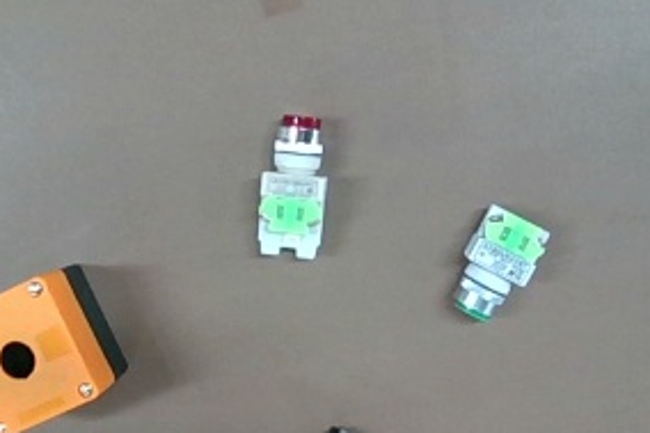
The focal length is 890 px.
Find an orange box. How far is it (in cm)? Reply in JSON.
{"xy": [35, 351], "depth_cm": 50.7}
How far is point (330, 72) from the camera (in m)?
0.531
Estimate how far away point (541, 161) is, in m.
0.526
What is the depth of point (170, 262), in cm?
55.5
